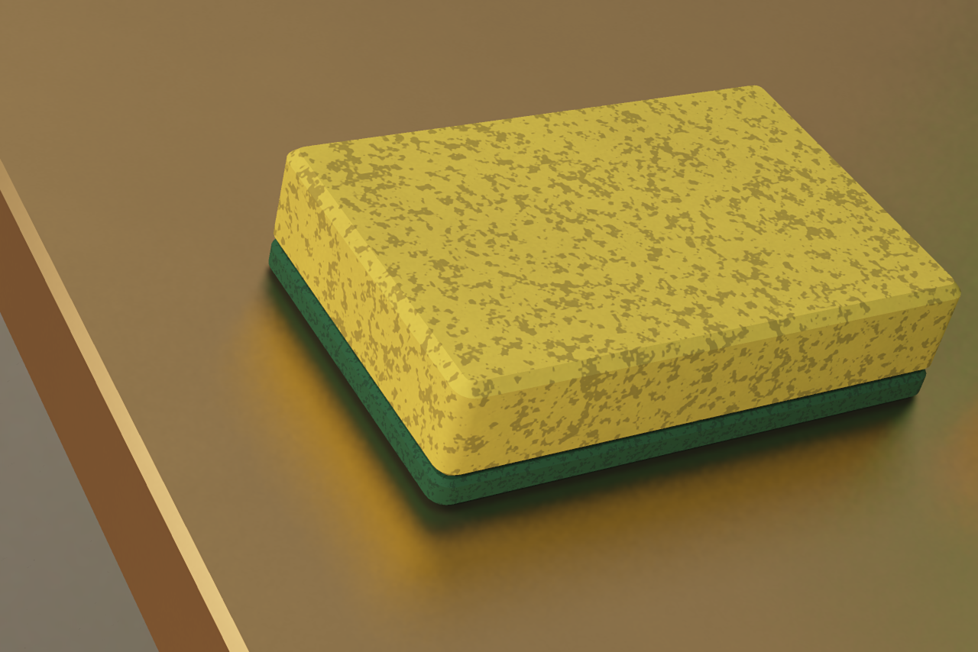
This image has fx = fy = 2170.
**Question:** Estimate the distance between the camera and the sponge at (601, 285).
**Answer:** 38.2 centimeters

**Question:** Find the distance between pixel (752, 295) and the camera.
**Answer:** 38.9 centimeters

**Question:** Tell me the distance from the camera to pixel (945, 258).
**Answer:** 46.1 centimeters

**Question:** Looking at this photo, what's the depth of pixel (464, 421)?
**Answer:** 35.7 centimeters

**Question:** I'd like the distance from the camera to pixel (399, 224).
**Answer:** 38.4 centimeters

**Question:** Depth of pixel (27, 104) from the viewer?
**Answer:** 43.7 centimeters

**Question:** how much farther is pixel (67, 637) compared to pixel (401, 226)
**Answer:** 57.9 centimeters

**Question:** Give me the direct distance from the sponge at (601, 285) to pixel (401, 226).
**Answer:** 3.7 centimeters

